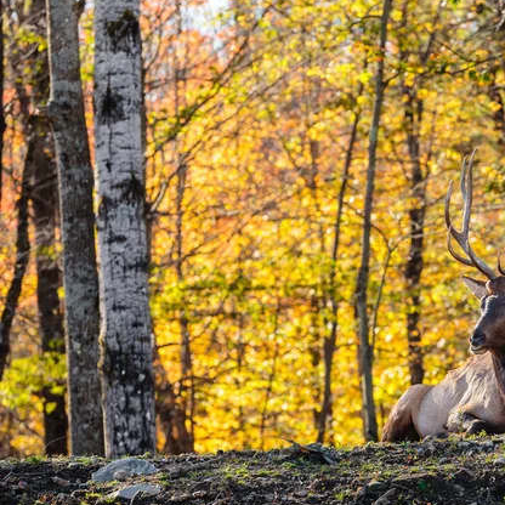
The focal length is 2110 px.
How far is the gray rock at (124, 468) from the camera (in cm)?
1185.9
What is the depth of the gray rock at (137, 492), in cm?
1077.3
